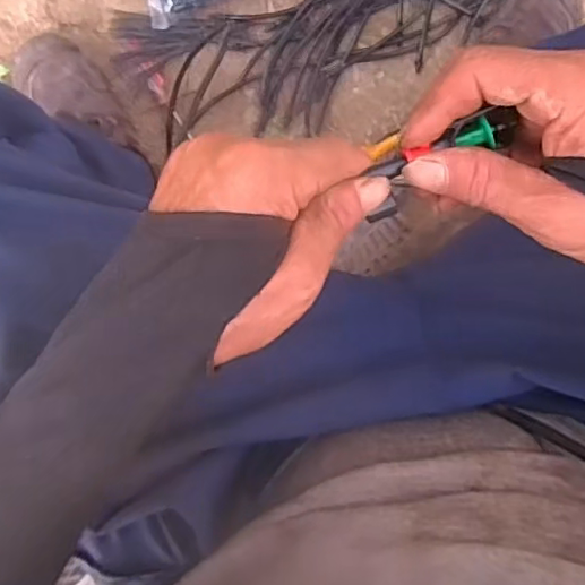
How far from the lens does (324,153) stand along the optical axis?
25.2cm

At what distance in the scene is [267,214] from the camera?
23.7cm

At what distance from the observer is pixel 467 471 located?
1.102 ft

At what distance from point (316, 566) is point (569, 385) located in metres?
0.167

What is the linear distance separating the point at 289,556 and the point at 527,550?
10.2cm

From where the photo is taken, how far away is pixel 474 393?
0.384 m

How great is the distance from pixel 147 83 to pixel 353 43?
23.6cm

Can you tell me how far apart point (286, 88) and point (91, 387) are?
577 millimetres

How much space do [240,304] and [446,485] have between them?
149 mm

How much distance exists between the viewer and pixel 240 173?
23.3 centimetres

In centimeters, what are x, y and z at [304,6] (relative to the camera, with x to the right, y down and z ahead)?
(1.4, -31.9, 71.4)

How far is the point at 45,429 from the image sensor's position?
0.249 m

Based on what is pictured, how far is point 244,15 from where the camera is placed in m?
0.742

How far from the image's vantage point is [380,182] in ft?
0.900

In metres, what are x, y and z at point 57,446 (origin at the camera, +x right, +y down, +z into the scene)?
(-0.080, 0.050, 0.248)

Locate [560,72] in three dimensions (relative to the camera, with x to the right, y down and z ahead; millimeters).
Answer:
(97, -80, 236)

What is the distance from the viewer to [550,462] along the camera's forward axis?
0.346 m

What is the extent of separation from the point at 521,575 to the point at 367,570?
62mm
